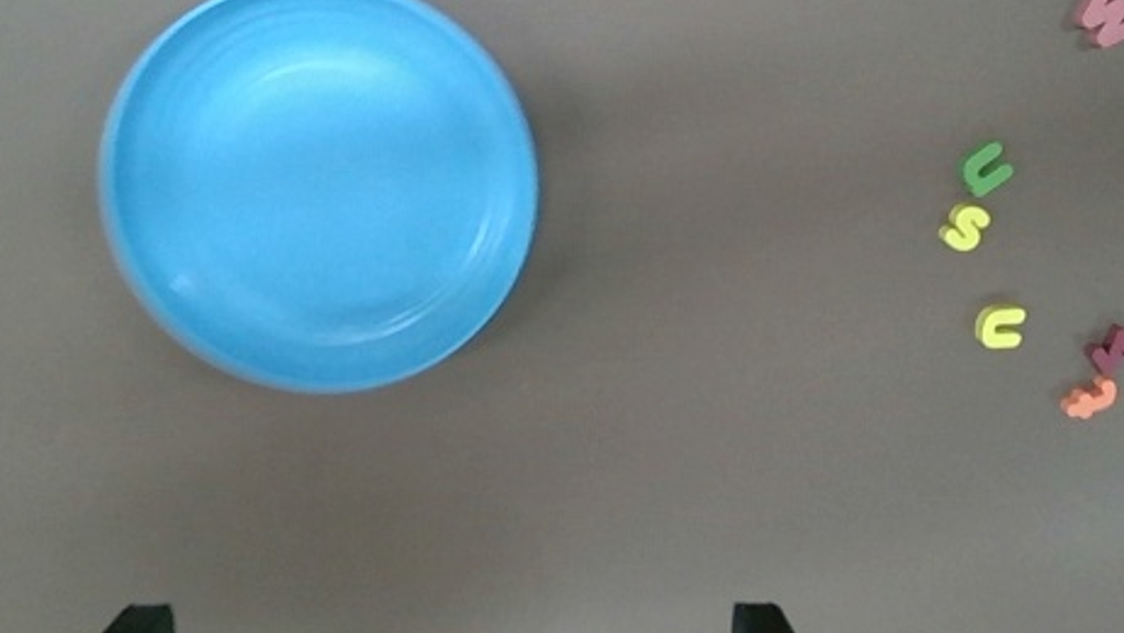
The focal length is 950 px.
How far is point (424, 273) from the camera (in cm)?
47.2
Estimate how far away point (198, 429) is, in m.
0.492
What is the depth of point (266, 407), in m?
0.493
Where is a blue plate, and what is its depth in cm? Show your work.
Pixel: (317, 161)
Edge pixels: (100, 183), (536, 183)
Span in the image = 536 - 100 = 436 px
Physical span ≈ 19.8 cm
Distance = focal length * physical span / span in the image = 950 * 19.8 / 436 = 43.1 cm
